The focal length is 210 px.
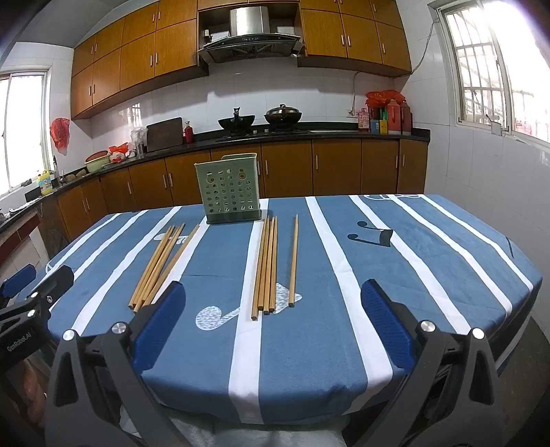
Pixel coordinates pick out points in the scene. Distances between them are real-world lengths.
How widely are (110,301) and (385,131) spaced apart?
7.604 feet

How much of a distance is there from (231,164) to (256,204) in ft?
0.35

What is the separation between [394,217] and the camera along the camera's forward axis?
45.5cm

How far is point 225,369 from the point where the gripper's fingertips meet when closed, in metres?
0.13

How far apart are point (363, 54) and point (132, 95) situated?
234.6 centimetres

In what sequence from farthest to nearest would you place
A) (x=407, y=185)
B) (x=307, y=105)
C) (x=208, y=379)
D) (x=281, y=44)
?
(x=307, y=105) → (x=407, y=185) → (x=281, y=44) → (x=208, y=379)

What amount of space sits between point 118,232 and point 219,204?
32.5 centimetres

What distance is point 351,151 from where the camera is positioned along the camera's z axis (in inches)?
60.93

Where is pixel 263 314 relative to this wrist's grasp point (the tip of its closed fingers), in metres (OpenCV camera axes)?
(-0.014, 0.072, 0.111)

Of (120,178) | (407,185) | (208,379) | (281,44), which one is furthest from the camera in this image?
(407,185)

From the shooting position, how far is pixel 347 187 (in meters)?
1.68

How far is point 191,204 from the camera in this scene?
164.4 cm

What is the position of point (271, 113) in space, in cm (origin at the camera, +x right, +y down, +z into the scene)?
(-2.7, -93.4, 161.2)

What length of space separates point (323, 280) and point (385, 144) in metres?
1.69

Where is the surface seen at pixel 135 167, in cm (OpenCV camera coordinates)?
(-116.4, -47.8, 145.5)

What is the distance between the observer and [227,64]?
163.9cm

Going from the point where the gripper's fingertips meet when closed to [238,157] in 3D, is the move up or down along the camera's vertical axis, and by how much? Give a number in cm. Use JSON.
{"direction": "up", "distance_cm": 18.9}

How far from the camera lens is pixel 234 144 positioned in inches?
58.06

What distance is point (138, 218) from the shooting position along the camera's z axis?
560mm

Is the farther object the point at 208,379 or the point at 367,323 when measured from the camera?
the point at 367,323

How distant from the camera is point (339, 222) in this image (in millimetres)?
452

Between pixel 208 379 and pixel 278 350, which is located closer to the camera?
pixel 208 379

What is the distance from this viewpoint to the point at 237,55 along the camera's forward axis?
59.18 inches

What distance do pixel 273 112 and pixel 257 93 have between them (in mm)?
423

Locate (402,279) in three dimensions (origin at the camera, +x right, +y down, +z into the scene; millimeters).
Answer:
(190, 81, 265)

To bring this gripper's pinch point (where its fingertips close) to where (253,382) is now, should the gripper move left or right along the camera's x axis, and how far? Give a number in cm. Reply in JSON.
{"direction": "left", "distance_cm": 2.1}

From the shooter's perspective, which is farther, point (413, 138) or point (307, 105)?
point (307, 105)
